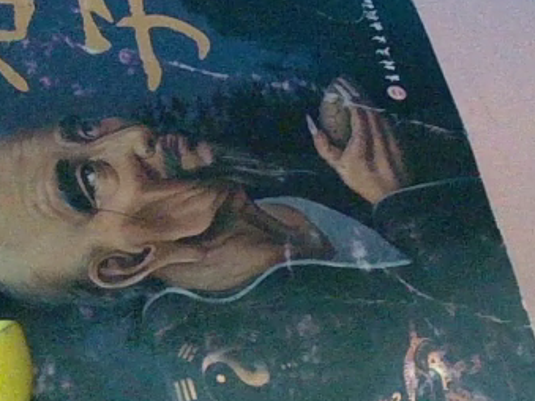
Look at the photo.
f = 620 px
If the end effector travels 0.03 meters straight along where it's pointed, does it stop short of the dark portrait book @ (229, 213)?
Yes.
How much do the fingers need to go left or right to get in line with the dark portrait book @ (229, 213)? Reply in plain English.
Seen from the wrist camera, the dark portrait book @ (229, 213) is offset from the fingertips by 1.5 centimeters to the left.
